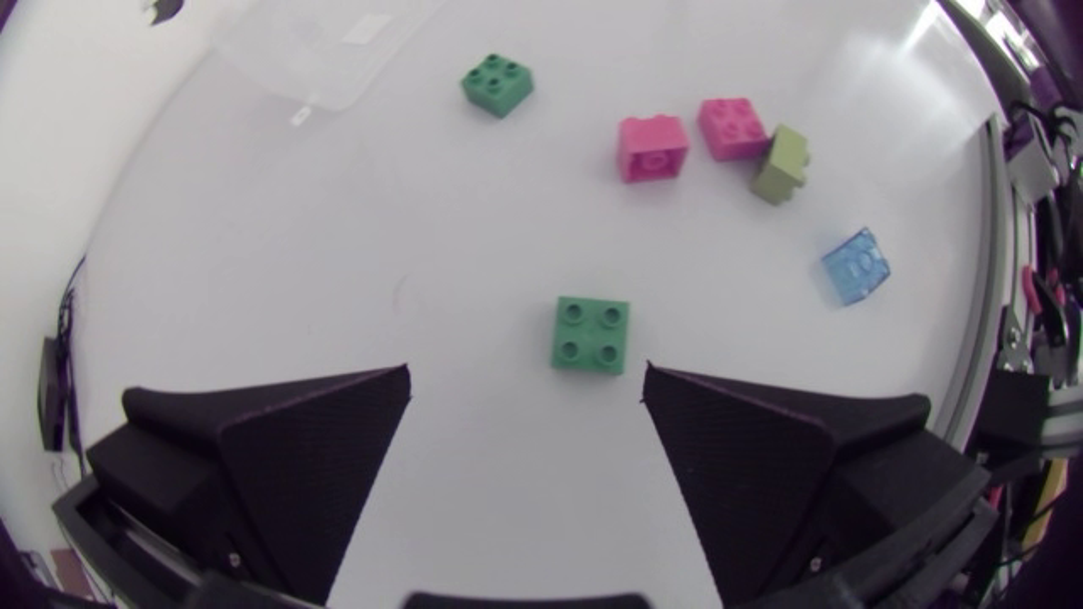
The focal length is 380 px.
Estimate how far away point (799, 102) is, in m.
0.196
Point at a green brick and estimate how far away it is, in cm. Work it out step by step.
Pixel: (593, 320)
Edge pixels: (555, 331), (624, 339)
Size in the image = sqrt((624 - 555)^2 + (339 - 331)^2) = 69 px
True size: about 2.9 cm
Distance from the camera = focal length * true size / size in the image = 380 * 2.9 / 69 = 16.0 cm
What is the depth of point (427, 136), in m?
0.224
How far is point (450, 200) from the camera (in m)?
0.209
